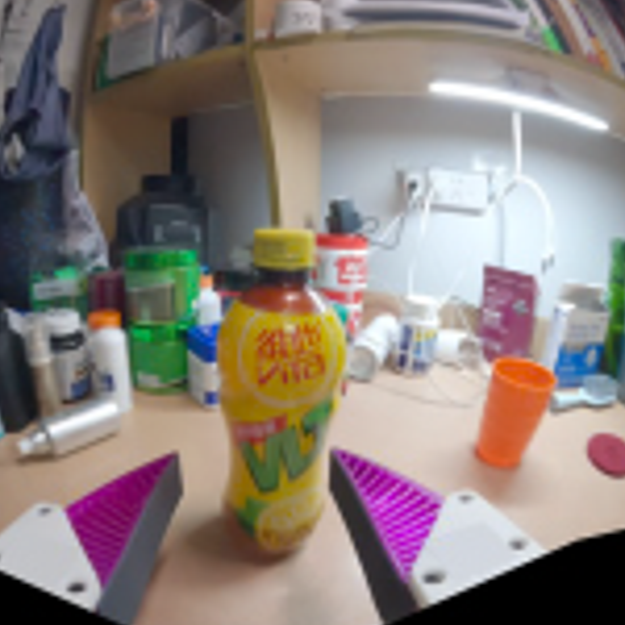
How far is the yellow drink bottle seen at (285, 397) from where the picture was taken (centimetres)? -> It's about 16.7 cm away.
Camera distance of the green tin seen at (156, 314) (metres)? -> I'd estimate 0.392 m.
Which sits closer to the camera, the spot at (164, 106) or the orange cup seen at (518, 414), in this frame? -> That would be the orange cup seen at (518, 414).
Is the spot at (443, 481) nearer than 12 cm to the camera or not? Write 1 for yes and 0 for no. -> 0
